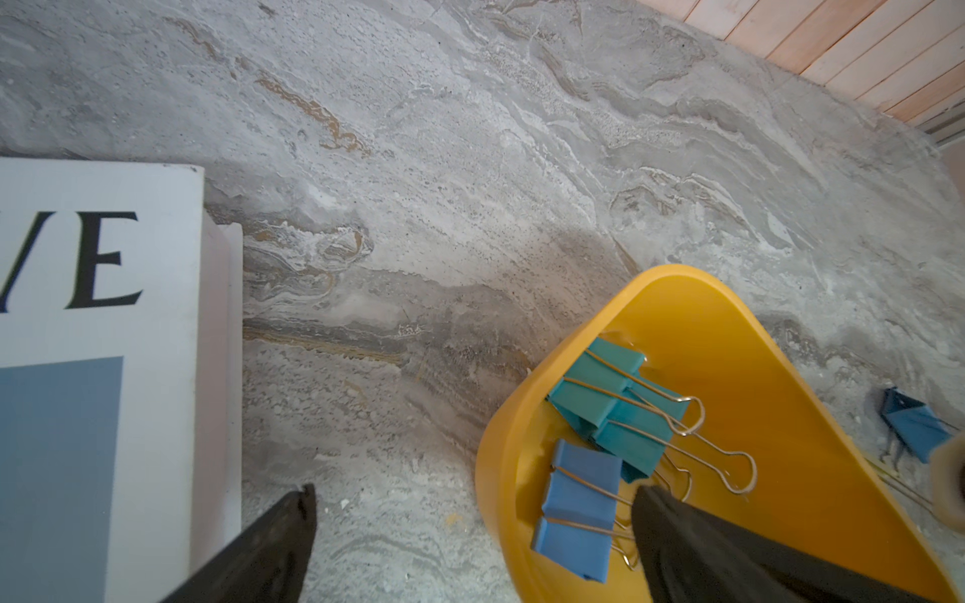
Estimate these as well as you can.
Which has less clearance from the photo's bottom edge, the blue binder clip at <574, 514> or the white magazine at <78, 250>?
the blue binder clip
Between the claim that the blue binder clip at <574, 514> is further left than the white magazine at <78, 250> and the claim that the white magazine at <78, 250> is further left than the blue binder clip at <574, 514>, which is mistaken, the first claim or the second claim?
the first claim
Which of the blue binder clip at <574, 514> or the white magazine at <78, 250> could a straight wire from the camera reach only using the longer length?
the blue binder clip
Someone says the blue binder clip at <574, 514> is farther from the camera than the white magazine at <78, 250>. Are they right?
yes
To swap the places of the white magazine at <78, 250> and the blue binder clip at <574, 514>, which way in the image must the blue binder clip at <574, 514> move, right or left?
left
